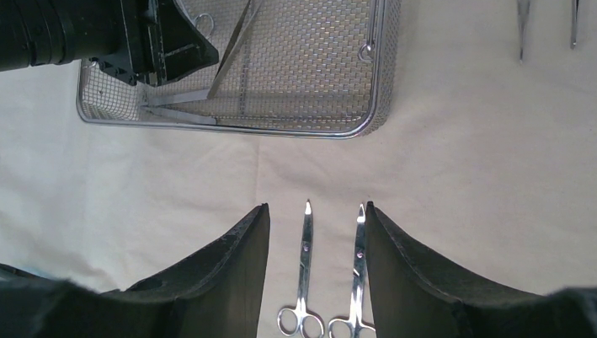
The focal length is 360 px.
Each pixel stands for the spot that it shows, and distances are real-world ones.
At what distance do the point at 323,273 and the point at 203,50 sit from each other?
0.236m

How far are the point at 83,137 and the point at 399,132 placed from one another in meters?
0.443

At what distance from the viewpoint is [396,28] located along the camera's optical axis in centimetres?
30.5

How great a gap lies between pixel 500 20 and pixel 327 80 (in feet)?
0.507

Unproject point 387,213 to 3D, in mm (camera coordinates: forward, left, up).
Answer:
(317, -79, -40)

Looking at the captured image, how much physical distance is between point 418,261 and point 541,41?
26.5 centimetres

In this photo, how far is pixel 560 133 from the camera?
0.256 metres

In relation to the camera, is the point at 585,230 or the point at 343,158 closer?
the point at 585,230

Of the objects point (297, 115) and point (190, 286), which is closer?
point (190, 286)

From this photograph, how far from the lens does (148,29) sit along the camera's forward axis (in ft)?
0.922

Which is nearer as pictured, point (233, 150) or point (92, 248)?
point (233, 150)

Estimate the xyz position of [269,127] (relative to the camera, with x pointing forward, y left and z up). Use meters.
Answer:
(0.360, 0.028, 0.040)

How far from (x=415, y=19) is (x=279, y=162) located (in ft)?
0.603

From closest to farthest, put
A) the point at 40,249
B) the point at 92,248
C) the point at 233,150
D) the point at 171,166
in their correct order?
the point at 233,150 < the point at 171,166 < the point at 92,248 < the point at 40,249

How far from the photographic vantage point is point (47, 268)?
554 mm

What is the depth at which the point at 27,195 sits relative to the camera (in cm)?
58.5

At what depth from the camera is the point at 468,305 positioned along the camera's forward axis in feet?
0.156

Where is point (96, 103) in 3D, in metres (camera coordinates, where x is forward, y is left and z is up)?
(0.434, 0.234, 0.076)

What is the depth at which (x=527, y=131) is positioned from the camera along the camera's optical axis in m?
0.267

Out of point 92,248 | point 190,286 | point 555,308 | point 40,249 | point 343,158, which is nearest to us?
point 555,308

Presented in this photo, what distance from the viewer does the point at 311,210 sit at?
13.87 inches

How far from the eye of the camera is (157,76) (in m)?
0.293

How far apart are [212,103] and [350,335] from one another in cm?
28.2
